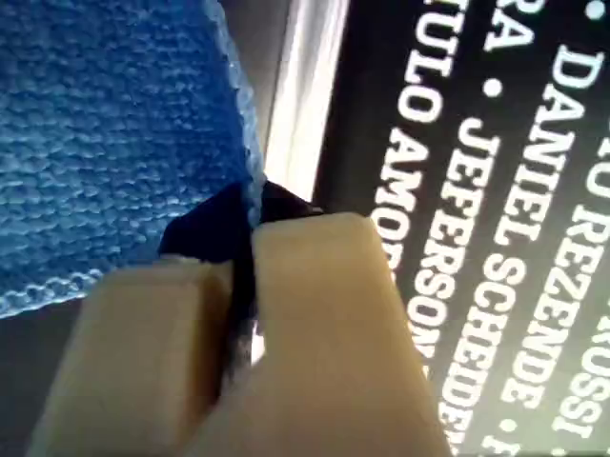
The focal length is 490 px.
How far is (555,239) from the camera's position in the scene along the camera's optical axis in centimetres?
33.6

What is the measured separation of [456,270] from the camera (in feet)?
1.182

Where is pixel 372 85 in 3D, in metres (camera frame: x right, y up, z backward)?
(0.039, 0.112, -0.333)

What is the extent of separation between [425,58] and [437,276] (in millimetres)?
154

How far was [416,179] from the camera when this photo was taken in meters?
0.346

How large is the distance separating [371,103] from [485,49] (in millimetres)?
80

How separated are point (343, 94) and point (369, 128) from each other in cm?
2.9

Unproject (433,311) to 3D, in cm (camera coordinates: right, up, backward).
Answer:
(9.0, -4.8, -37.5)

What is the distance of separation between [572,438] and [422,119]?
0.898ft

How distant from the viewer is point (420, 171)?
13.53 inches

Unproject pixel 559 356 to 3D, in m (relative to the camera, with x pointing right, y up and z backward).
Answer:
(0.182, -0.080, -0.361)

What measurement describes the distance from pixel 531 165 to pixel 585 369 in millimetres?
160

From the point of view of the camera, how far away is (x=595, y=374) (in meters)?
0.359

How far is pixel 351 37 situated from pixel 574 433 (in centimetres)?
34.1

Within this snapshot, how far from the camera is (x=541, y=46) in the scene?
0.988 feet

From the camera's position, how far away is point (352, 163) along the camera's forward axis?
35.3 cm

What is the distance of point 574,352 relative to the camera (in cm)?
35.8

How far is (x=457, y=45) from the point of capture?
1.026ft
